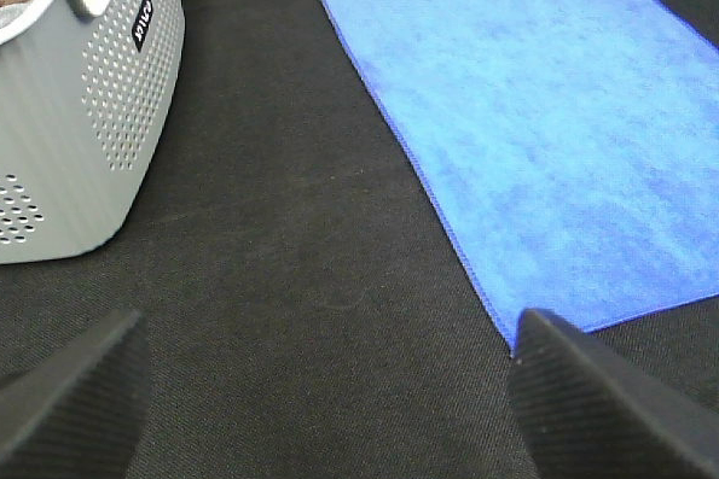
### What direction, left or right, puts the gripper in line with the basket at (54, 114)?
Left.

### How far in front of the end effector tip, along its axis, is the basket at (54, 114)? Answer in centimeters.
About 24.3 centimeters.

